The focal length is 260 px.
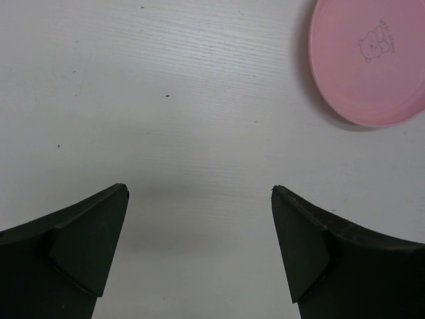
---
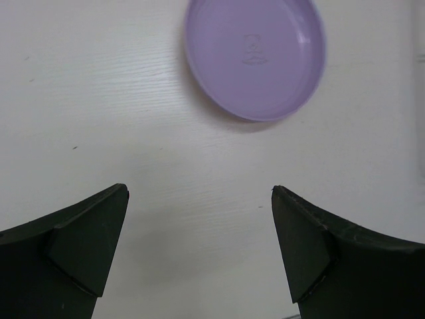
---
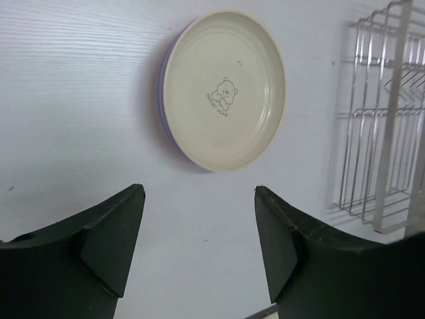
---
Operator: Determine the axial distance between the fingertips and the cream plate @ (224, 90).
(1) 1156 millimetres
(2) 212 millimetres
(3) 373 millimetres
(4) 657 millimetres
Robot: (2)
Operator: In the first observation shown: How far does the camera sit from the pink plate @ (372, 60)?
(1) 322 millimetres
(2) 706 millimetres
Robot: (1)
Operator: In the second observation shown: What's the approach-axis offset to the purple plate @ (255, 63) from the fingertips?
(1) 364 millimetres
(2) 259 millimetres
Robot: (2)
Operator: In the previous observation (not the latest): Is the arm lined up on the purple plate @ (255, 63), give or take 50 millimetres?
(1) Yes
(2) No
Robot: (2)
